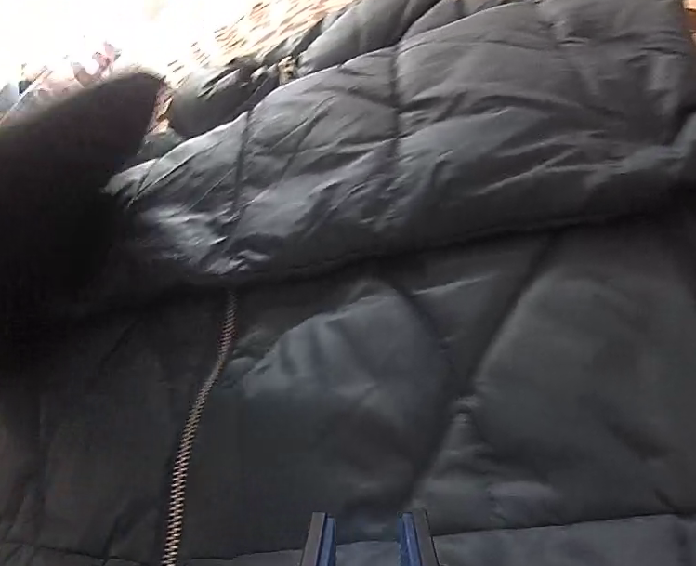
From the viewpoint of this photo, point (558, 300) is 18.0 cm away.
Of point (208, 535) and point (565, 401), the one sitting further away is point (208, 535).
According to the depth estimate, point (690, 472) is 12.6 cm from the camera.
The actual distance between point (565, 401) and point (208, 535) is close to 12.9 cm.
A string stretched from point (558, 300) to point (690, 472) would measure 7.2 cm.
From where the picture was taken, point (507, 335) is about 18.1 cm away.
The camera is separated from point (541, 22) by 27.5 cm.
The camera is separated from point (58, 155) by 26.0 cm.
